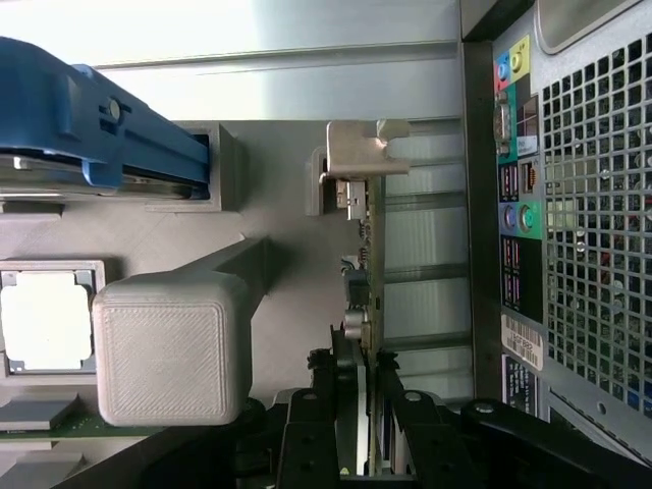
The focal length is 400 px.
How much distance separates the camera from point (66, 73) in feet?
0.224

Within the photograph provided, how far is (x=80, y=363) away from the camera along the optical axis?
0.669 feet

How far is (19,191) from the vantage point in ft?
0.298

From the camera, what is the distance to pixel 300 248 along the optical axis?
0.707 feet

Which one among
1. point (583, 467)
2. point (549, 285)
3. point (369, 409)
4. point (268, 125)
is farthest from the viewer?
point (268, 125)

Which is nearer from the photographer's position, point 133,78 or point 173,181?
point 173,181

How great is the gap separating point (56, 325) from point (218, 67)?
15.6cm

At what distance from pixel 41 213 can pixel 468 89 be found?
223 millimetres

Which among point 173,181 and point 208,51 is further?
point 208,51

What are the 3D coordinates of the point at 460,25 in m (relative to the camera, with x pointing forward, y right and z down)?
(0.198, 0.068, -0.111)

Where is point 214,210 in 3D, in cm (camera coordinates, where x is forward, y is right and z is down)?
(17.4, -4.8, -1.7)

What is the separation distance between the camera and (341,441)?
0.449 feet

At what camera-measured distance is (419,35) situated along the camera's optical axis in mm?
208

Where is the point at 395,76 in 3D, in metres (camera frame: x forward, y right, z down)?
(0.211, 0.037, -0.091)

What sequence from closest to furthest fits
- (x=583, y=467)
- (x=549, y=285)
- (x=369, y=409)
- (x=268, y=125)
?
(x=583, y=467)
(x=369, y=409)
(x=549, y=285)
(x=268, y=125)

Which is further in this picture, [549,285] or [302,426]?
[549,285]

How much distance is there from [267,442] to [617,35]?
0.154 m

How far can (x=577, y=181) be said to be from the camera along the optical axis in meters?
0.144

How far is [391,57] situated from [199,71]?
102mm

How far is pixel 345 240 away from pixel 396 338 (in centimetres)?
6.3

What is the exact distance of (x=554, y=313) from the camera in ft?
0.534

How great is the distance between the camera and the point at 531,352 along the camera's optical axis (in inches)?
7.20

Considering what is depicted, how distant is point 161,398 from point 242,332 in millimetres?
20
